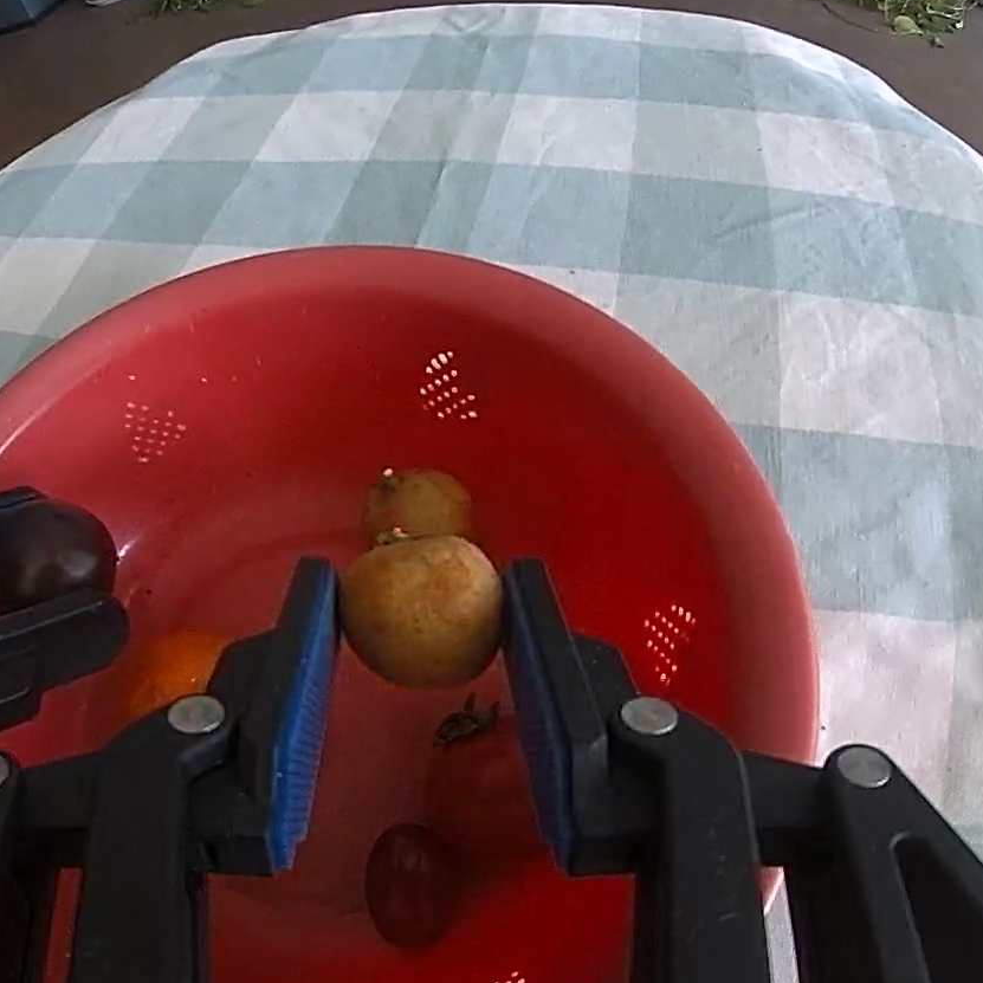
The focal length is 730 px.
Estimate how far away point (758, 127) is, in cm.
26.2
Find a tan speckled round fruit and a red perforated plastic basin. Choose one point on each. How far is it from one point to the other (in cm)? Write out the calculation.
Tan speckled round fruit: at (424, 597), depth ≈ 10.7 cm
Red perforated plastic basin: at (226, 415), depth ≈ 18.9 cm
Difference across the image ≈ 5.8 cm
Depth difference = 18.9 - 10.7 = 8.2 cm
Distance = √(difference across the image² + depth difference²) = √(5.8² + 8.2²) = 10.0 cm
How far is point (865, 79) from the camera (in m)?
0.283
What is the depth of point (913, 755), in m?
0.125
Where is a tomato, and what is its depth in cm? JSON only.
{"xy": [411, 886], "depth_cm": 12.0}
